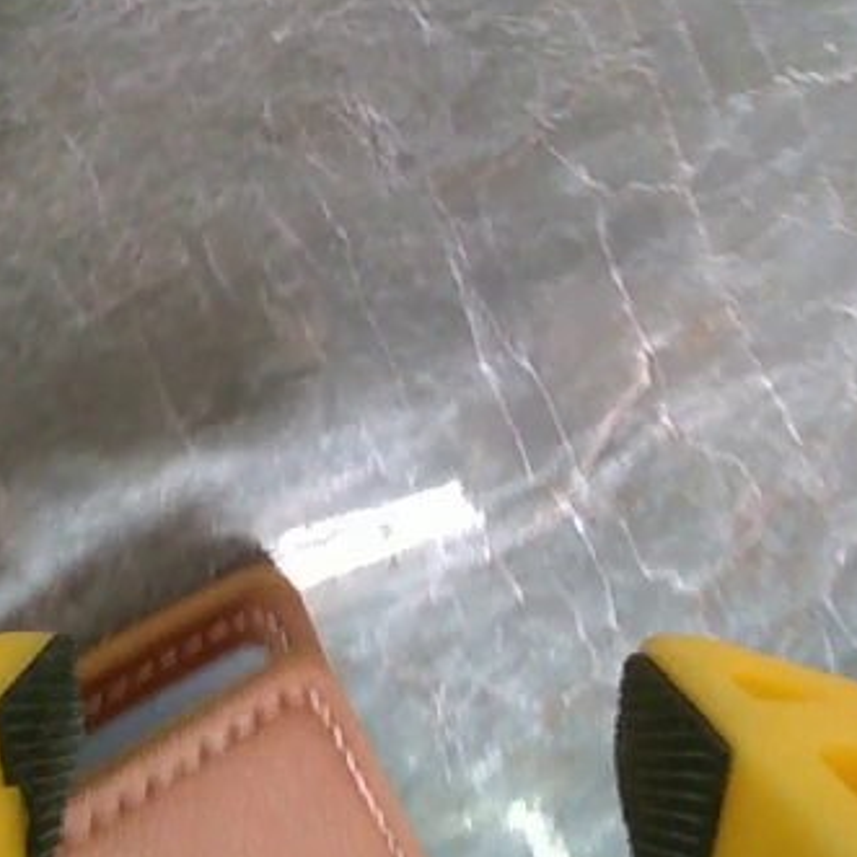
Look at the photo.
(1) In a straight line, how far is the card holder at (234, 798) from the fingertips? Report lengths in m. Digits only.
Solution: 0.017
